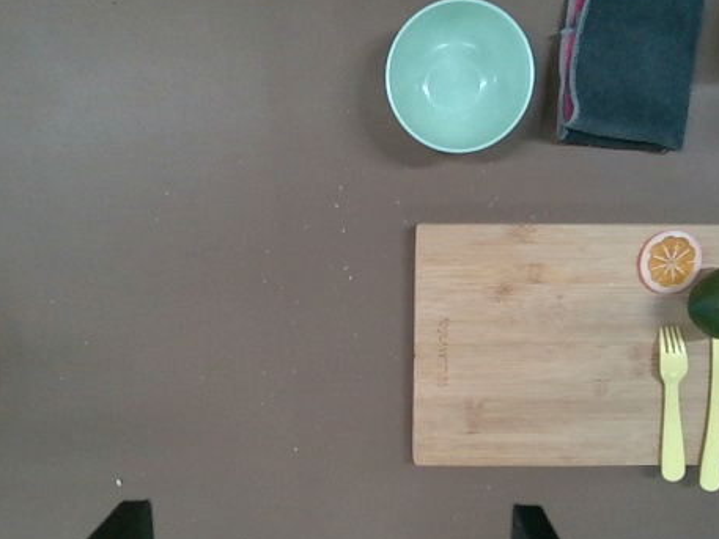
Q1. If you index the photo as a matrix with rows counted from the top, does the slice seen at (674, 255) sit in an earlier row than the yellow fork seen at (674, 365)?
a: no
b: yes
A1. b

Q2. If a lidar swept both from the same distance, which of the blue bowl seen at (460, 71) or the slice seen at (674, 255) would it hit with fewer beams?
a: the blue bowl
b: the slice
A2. b

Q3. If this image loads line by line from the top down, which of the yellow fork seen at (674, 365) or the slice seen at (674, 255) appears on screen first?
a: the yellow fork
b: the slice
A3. b

